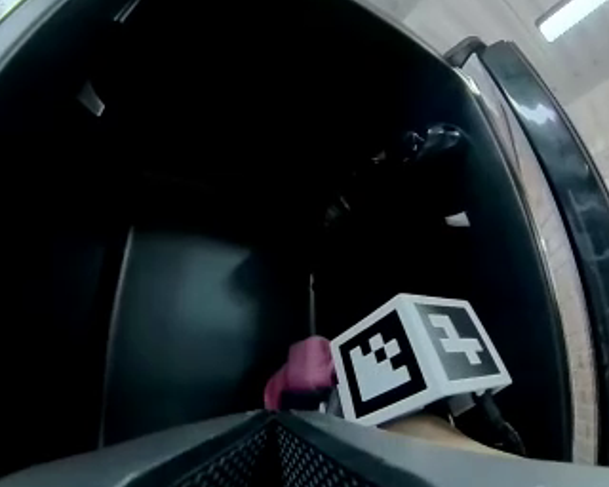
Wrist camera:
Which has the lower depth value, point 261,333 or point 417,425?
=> point 417,425
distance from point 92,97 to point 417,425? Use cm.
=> 25.5
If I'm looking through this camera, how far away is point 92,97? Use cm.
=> 12.4
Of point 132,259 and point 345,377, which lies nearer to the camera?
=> point 345,377
